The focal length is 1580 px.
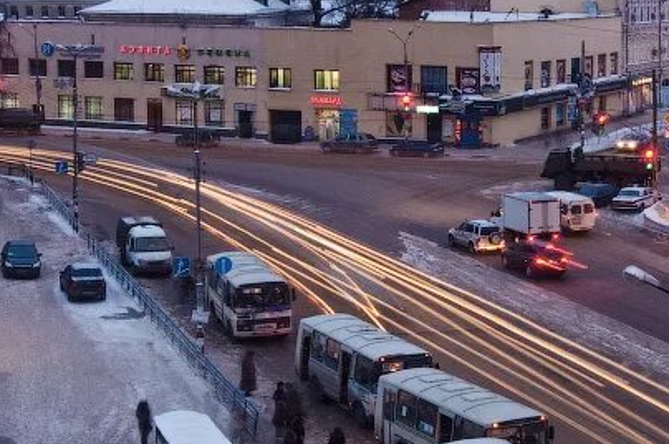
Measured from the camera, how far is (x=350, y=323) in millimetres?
36686

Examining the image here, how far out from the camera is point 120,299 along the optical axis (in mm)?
46937

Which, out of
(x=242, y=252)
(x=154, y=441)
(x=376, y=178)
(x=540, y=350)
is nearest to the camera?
(x=154, y=441)

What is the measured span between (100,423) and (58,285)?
15140 millimetres

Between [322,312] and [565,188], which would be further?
[565,188]

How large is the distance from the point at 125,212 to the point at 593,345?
90.1 feet

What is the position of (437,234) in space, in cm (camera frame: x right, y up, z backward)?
(383, -46, -5828)

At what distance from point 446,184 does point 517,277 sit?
20688mm

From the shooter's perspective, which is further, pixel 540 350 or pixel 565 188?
pixel 565 188

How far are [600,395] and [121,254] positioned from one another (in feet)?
72.9

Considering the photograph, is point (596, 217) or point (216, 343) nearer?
point (216, 343)

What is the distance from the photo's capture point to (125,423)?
3404 centimetres

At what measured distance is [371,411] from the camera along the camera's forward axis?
3303 cm

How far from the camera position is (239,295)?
1636 inches

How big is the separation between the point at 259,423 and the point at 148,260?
1822 centimetres

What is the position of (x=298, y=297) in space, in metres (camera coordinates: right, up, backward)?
(-1.06, -2.25, -47.27)

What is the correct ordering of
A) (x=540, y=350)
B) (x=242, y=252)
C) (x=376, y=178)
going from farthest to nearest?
(x=376, y=178), (x=242, y=252), (x=540, y=350)

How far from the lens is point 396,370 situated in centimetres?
3324

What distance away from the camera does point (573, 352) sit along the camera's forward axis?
40058mm

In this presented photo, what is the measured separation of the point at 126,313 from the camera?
4474cm

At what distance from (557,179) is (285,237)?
16.4 meters

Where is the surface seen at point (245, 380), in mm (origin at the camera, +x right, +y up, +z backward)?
(-2000, -3586, -35969)

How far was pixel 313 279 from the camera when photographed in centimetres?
5010
